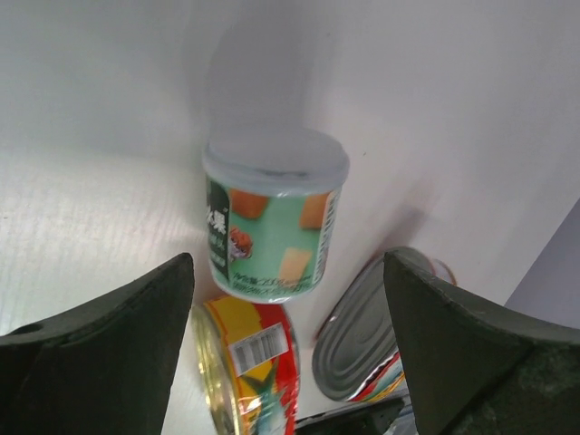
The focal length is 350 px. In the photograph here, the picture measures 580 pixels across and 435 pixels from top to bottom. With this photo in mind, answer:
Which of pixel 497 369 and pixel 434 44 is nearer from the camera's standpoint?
pixel 497 369

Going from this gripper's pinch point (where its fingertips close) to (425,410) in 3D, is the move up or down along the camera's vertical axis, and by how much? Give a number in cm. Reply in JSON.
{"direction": "down", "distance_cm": 3.8}

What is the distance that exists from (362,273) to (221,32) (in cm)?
21.7

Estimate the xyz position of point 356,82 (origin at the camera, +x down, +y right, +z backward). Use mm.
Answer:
(-82, 39, -212)

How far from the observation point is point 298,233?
0.154 meters

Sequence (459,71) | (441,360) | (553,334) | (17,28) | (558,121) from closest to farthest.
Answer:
(553,334)
(441,360)
(17,28)
(459,71)
(558,121)

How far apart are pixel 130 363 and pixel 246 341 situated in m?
0.102

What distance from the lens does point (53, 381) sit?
6.2cm

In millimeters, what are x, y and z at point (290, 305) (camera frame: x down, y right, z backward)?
(70, -2, -281)

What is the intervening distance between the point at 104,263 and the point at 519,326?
7.26 inches

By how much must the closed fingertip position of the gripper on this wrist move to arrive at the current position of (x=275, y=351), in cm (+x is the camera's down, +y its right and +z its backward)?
(5.5, -0.7, -4.6)

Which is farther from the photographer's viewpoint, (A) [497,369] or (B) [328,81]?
(B) [328,81]

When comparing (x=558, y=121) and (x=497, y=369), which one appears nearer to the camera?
(x=497, y=369)

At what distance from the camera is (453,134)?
0.934 feet

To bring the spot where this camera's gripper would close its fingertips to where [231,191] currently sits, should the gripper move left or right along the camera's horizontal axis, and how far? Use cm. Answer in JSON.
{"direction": "left", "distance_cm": 2.3}

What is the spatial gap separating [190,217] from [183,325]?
0.077m

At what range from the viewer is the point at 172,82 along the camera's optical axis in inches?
6.31

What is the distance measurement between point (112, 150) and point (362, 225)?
18.6 centimetres

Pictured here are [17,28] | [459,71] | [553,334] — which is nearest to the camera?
[553,334]

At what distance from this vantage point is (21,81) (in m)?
0.133

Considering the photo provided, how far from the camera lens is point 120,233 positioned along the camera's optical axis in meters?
0.182

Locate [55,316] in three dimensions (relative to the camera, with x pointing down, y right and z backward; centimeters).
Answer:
(2.4, -5.8, -8.5)

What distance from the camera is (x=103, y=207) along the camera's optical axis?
0.560 feet

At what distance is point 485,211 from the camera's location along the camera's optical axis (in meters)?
0.375

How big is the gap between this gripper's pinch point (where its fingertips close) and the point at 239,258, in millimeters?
24

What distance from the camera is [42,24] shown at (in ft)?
0.421

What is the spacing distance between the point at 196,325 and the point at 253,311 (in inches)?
2.16
